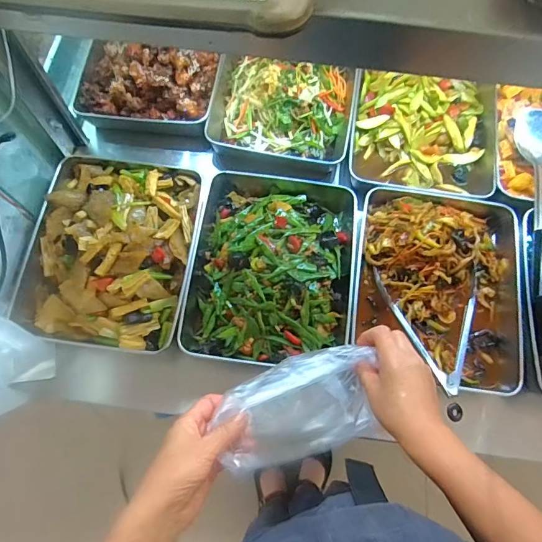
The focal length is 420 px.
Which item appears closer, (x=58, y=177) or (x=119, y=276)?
(x=119, y=276)

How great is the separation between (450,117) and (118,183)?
22.47 inches

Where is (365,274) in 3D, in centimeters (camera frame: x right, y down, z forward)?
(15.2, 0.5, 67.3)

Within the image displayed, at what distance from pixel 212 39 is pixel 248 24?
7.6 cm

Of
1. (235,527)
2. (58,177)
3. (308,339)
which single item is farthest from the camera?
(235,527)

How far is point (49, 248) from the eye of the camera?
639mm

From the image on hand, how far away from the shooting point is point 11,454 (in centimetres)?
127.4

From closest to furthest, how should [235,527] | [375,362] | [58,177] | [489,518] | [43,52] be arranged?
[489,518] → [375,362] → [58,177] → [43,52] → [235,527]

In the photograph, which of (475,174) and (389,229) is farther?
(475,174)

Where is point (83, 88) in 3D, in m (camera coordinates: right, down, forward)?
(-0.327, -0.318, 0.733)

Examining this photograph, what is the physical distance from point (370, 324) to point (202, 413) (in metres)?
0.303

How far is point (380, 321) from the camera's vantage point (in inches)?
25.60

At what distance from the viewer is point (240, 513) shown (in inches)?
46.83

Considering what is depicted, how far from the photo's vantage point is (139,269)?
2.028 ft

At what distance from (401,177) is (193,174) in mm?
353

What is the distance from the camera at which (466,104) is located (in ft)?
2.437

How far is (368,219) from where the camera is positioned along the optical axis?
2.258ft

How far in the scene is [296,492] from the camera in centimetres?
110.4

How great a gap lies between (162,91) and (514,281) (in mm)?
647

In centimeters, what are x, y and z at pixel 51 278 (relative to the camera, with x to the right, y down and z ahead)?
(-32.7, 1.1, 62.7)

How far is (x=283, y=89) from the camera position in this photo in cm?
71.3

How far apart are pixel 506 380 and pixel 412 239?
0.803 ft

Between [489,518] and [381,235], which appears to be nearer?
[489,518]
